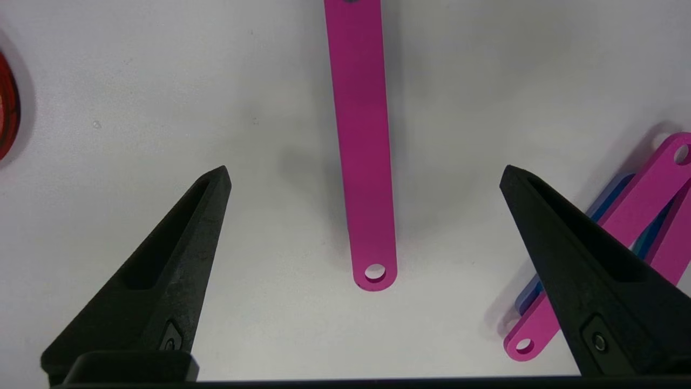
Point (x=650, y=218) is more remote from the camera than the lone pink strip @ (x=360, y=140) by 0.021 m.
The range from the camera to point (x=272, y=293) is 0.167 m.
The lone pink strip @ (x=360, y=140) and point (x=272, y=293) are 0.085 m apart.
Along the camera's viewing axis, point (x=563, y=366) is 0.196 m out.
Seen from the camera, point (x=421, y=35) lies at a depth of 0.137 m.
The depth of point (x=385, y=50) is 0.138 m.
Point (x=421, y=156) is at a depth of 0.152 m.
